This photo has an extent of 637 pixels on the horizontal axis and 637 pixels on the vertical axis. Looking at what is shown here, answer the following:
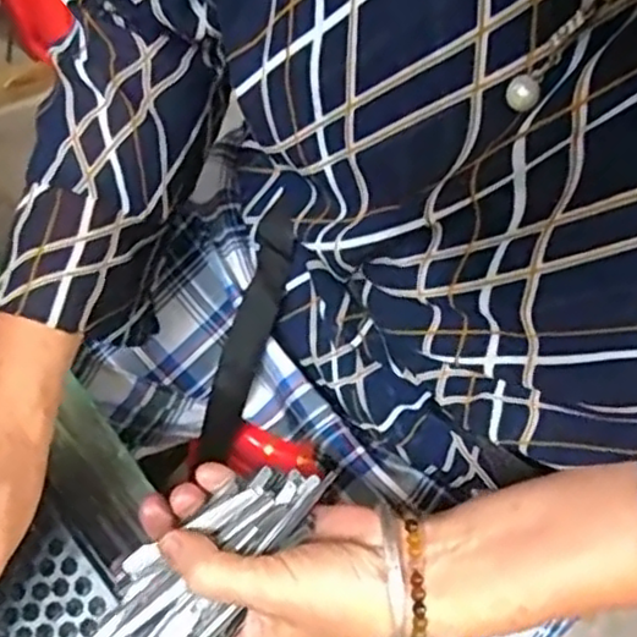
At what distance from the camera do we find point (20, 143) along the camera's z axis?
127.2cm

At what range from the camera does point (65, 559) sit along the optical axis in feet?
1.199

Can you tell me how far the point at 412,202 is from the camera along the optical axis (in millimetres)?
290

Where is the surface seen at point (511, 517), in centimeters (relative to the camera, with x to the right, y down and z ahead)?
(8.4, 8.7, 33.9)

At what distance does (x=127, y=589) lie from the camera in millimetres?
349

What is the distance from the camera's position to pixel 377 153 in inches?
11.56

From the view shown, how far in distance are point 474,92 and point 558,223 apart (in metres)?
0.050

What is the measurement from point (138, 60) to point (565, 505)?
275 millimetres

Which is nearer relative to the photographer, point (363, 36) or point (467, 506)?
point (363, 36)

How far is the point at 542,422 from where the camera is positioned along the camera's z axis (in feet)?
1.168

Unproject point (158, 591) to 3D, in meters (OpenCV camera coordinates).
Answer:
(-0.071, 0.121, 0.337)

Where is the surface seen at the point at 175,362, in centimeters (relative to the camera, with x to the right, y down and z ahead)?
(-9.5, 2.9, 51.1)

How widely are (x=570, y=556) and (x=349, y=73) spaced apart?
0.213 meters

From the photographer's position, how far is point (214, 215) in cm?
51.3

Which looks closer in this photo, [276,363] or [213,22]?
[213,22]

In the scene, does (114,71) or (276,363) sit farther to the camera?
(276,363)

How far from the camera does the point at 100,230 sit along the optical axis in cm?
35.7

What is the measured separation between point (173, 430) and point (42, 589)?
19.5 cm

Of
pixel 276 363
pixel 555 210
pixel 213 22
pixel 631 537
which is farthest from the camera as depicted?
pixel 276 363

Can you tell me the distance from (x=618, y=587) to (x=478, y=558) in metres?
0.057

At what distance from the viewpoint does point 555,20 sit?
9.02 inches

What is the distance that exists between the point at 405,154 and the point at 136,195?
14.3 centimetres

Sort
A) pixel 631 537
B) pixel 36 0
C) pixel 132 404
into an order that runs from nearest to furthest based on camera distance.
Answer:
pixel 631 537 < pixel 132 404 < pixel 36 0
